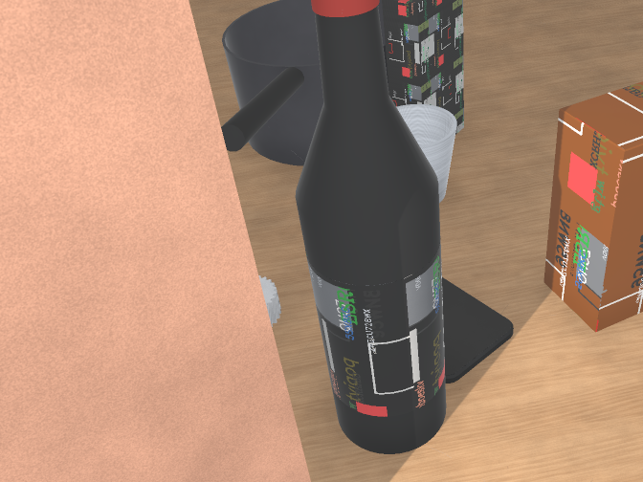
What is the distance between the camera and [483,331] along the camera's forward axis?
1.688 ft

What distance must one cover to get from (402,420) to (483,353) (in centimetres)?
10.0

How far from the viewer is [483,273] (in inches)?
22.68

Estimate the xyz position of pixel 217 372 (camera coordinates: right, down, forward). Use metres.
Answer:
(-0.042, 0.053, 0.284)

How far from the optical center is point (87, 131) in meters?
0.207

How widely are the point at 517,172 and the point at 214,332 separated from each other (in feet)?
1.587

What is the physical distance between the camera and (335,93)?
32.1 centimetres

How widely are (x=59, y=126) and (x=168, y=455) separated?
150 mm

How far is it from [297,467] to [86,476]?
0.363 feet

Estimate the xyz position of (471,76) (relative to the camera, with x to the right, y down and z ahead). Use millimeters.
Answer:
(186, -203, 855)

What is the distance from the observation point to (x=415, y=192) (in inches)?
13.46

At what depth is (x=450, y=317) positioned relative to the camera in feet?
1.741

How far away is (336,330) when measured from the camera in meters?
0.396

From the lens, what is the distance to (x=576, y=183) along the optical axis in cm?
46.9

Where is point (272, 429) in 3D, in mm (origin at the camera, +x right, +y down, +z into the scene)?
(-23, 87, 321)

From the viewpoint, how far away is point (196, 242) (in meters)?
0.248

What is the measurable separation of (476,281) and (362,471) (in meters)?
0.196
